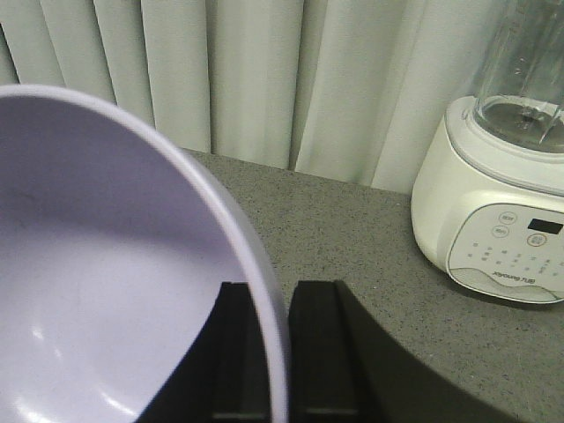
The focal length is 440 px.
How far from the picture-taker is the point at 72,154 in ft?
0.429

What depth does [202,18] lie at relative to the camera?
587 mm

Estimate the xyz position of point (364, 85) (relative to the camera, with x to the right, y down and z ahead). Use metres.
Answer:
(0.113, -0.152, 0.596)

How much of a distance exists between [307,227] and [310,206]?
4.7cm

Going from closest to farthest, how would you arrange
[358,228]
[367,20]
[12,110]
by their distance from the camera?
1. [12,110]
2. [367,20]
3. [358,228]

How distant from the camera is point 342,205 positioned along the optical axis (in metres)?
0.643

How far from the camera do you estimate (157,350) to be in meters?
0.151

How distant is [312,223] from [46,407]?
476 millimetres

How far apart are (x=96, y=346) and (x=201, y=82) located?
1.759 ft

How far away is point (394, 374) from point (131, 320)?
0.361 ft

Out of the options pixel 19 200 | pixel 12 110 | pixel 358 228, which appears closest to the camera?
pixel 12 110

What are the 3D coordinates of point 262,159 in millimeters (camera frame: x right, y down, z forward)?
(-31, -60, 701)

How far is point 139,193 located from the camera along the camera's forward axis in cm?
13.9

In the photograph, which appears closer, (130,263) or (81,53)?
(130,263)

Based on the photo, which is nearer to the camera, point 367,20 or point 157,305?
point 157,305

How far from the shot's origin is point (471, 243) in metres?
0.473

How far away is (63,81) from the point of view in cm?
69.9

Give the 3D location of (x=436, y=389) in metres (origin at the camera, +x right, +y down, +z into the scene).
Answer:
(0.024, 0.029, 0.067)

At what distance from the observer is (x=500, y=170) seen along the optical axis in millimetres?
438

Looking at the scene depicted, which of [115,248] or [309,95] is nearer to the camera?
[115,248]

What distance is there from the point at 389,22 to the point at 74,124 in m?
0.517

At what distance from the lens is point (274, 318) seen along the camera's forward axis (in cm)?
8.4
